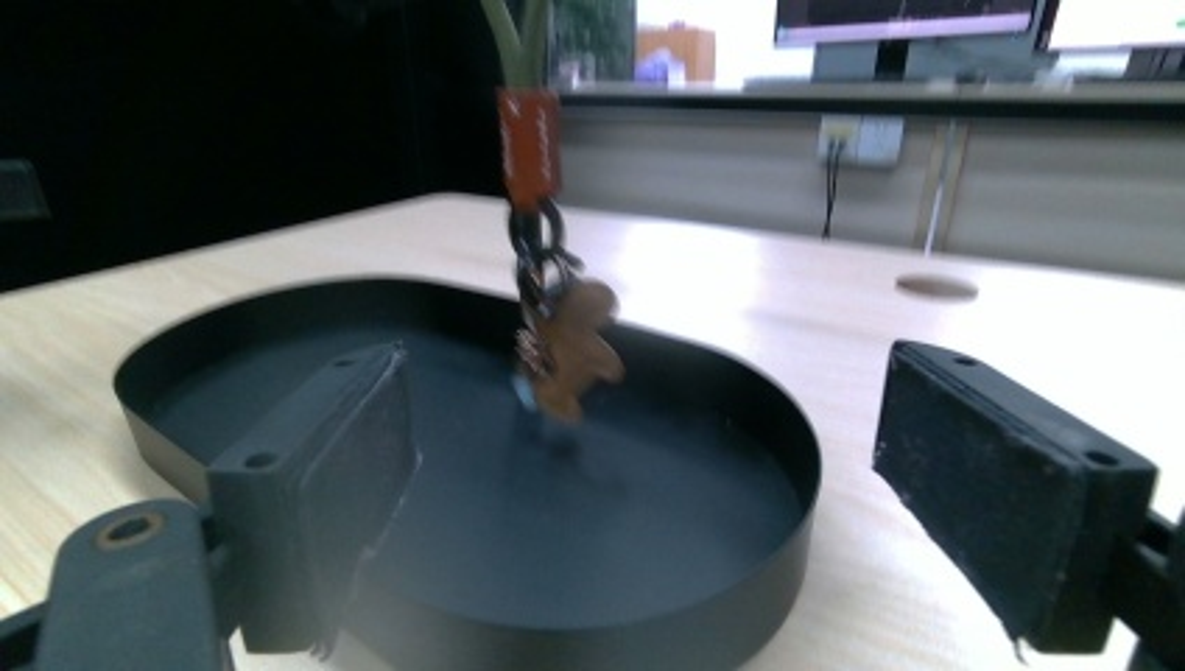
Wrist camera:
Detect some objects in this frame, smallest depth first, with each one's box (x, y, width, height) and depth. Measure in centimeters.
- black oval tray: [115, 280, 707, 391]; 19.1 cm
- keychain with brown charm: [520, 280, 103, 142]; 22.3 cm
- white wall socket: [816, 115, 87, 53]; 129.5 cm

